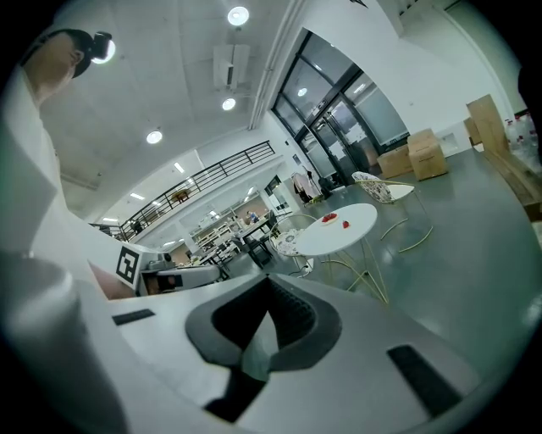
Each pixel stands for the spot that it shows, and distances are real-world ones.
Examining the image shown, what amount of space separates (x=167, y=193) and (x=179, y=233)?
1.69 m

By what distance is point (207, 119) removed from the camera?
162.37 inches

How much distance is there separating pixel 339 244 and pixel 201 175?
5.55 m

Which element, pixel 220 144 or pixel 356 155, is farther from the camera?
pixel 220 144

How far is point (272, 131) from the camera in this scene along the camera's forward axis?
5179 millimetres

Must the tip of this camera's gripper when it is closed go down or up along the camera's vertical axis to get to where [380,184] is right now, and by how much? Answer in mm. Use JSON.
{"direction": "up", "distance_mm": 266}

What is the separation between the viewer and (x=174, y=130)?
3600 millimetres

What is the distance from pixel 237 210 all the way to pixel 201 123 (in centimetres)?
394.4

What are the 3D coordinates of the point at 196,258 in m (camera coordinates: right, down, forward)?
(-1.549, 0.952, 2.385)

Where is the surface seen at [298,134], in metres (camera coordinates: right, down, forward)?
(1.118, -3.104, 4.494)

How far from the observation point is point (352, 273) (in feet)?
3.33

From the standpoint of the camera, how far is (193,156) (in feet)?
15.96

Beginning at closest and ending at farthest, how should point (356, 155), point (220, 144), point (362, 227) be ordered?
point (362, 227), point (356, 155), point (220, 144)

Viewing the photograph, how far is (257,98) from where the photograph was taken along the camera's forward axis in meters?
3.96

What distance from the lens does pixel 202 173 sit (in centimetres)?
477.4

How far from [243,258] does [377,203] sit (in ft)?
11.53

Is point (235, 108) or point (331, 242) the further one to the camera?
point (235, 108)

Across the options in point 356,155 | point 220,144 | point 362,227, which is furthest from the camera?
point 220,144

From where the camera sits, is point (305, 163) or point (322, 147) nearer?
point (322, 147)

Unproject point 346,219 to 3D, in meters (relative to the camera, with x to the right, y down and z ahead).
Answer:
(0.424, 0.036, 0.645)

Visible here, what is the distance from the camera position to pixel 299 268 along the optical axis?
5.448 ft

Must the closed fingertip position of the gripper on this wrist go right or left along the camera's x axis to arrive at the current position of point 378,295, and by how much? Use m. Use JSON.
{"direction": "right", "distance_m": 0.771}

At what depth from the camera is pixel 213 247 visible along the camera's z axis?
4456 millimetres

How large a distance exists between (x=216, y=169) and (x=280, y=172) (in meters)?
2.99

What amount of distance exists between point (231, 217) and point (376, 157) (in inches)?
212.77

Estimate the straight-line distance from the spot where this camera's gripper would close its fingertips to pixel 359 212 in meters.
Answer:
0.72

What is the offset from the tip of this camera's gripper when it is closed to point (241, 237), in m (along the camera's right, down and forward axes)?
(-0.534, 0.411, 2.289)
